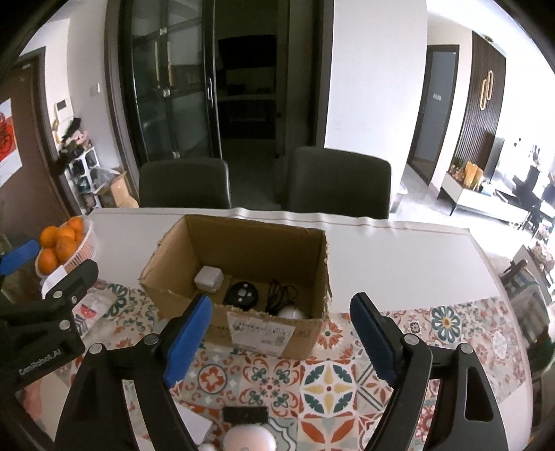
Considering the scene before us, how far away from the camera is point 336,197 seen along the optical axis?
0.719 meters

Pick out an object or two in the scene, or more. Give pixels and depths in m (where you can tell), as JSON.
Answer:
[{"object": "colourful tile-patterned cloth", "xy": [326, 382], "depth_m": 0.277}, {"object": "black cable", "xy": [281, 293]}, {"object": "cardboard box", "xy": [243, 250], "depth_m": 0.357}, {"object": "white cube", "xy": [208, 278], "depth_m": 0.377}, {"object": "printed label", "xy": [260, 330], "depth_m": 0.230}, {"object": "dark slatted wall panel", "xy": [486, 104]}]

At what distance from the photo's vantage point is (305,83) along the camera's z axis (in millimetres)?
1133

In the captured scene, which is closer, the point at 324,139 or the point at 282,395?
the point at 282,395

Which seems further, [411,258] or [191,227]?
[411,258]

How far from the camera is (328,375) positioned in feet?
0.935

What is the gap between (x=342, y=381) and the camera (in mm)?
276

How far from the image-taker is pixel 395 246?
1.628ft

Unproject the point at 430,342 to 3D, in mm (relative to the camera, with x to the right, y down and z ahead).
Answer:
(294, 202, 305)

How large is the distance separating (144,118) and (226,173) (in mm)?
1288

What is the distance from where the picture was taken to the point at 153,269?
0.844 feet

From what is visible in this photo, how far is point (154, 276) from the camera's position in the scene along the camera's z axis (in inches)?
10.14

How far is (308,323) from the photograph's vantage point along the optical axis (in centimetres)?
20.2

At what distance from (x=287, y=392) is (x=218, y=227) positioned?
0.930 ft

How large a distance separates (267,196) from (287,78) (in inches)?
41.19

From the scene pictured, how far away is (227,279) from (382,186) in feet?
1.959

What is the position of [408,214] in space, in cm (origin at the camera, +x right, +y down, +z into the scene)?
(128.8, -24.4, 188.1)

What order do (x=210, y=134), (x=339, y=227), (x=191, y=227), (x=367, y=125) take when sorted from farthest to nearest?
(x=210, y=134)
(x=367, y=125)
(x=339, y=227)
(x=191, y=227)
